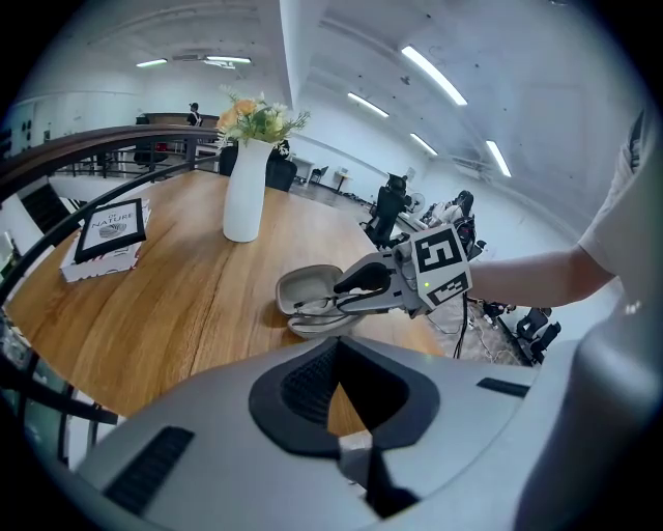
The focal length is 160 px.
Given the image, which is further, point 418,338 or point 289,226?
point 289,226

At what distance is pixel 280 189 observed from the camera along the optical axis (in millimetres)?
974

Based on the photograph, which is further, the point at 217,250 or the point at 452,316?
the point at 452,316

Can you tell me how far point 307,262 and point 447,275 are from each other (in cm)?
32.5

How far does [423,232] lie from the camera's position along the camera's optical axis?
7.52 inches

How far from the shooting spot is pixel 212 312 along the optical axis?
0.206m

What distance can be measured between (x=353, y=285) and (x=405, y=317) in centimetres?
22.5

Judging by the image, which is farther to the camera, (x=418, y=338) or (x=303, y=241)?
(x=303, y=241)

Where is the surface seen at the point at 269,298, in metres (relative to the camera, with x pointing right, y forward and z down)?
(-0.117, 0.277, 0.068)

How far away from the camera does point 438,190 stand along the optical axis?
4912 mm

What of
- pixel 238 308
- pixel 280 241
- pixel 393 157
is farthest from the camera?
pixel 393 157

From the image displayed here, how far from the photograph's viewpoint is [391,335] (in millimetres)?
318

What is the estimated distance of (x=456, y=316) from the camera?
6.899 feet

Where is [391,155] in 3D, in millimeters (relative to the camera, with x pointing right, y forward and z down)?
(2187, 4925, -3971)

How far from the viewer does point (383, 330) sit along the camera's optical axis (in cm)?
32.5

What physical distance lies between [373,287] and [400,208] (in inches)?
67.84

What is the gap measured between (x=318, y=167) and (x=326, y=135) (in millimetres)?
1139

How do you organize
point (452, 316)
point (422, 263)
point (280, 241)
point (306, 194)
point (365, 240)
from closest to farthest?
1. point (422, 263)
2. point (280, 241)
3. point (365, 240)
4. point (452, 316)
5. point (306, 194)

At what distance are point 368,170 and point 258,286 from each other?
20.528 ft

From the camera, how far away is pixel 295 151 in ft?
14.948

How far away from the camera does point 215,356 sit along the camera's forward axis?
16.2 centimetres

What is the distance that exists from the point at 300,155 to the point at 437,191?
516.1 cm

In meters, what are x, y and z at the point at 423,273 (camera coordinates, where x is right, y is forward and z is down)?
(0.107, 0.167, 0.013)
